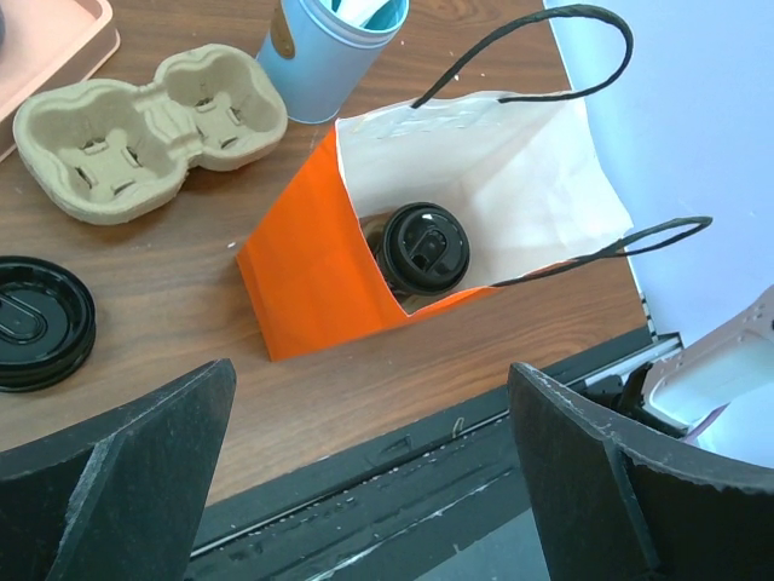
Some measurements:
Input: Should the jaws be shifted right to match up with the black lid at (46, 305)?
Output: no
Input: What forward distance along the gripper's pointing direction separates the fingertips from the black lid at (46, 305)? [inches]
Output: 5.8 in
